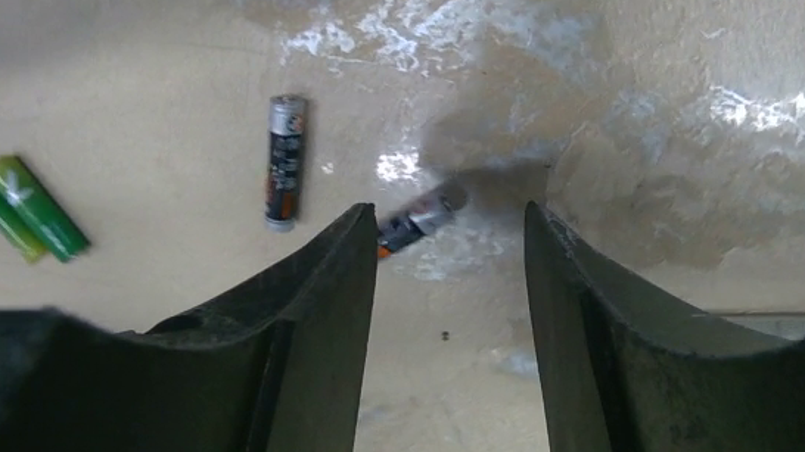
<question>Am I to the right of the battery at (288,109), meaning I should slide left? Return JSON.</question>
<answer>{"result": true}</answer>
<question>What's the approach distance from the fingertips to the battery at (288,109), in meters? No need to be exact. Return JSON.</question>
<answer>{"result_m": 0.03}</answer>
